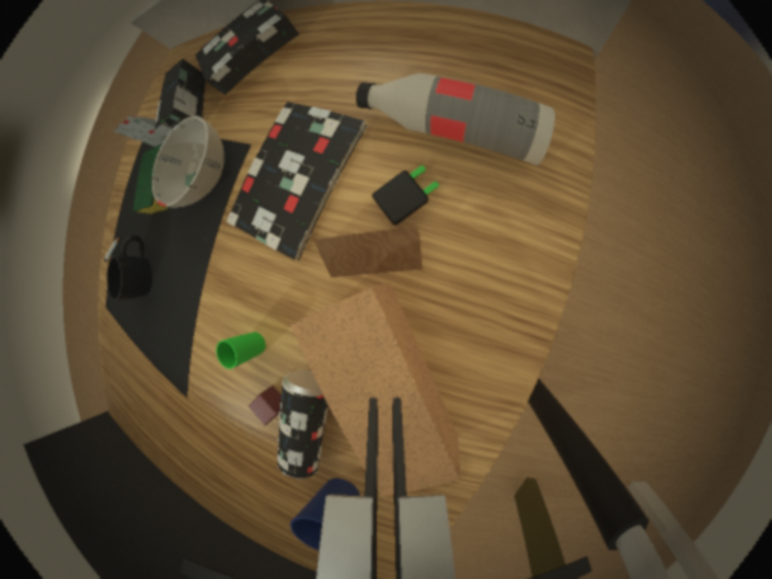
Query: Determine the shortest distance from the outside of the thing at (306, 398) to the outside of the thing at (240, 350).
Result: 48 mm
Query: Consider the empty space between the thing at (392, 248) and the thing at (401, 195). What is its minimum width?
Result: 9 mm
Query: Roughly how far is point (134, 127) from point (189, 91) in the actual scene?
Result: 111 mm
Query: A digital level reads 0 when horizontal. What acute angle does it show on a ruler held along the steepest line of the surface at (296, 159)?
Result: 0°
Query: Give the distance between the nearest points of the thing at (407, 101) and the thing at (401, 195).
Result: 33 mm
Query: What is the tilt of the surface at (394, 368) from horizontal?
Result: 0°
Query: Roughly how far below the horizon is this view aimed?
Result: 78°
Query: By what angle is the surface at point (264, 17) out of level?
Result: 0°
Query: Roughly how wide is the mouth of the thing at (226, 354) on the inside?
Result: 30 mm
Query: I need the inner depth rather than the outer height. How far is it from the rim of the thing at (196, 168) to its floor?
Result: 60 mm
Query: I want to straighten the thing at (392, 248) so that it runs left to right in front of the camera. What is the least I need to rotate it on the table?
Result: 5°
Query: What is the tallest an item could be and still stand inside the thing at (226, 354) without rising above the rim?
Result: 54 mm
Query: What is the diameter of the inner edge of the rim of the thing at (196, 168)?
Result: 120 mm
